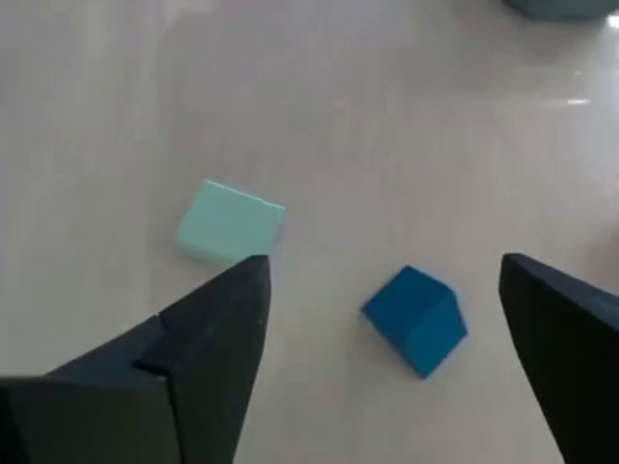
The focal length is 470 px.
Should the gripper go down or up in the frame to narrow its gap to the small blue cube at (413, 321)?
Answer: Down
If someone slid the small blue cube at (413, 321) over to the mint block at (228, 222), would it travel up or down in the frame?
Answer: Up
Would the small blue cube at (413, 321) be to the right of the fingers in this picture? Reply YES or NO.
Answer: YES
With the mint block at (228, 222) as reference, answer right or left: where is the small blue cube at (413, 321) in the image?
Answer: Right
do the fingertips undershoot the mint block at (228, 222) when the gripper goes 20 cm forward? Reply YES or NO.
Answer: NO
